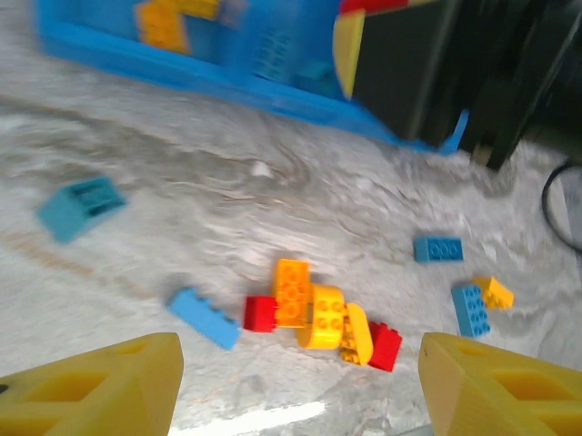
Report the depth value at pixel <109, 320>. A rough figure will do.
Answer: 0.29 m.
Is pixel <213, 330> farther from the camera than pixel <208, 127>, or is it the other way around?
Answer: Pixel <208, 127>.
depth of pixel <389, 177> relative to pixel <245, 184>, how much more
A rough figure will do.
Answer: 0.09 m.
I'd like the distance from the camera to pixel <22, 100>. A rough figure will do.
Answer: 0.29 m.
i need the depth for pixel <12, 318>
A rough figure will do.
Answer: 0.26 m.
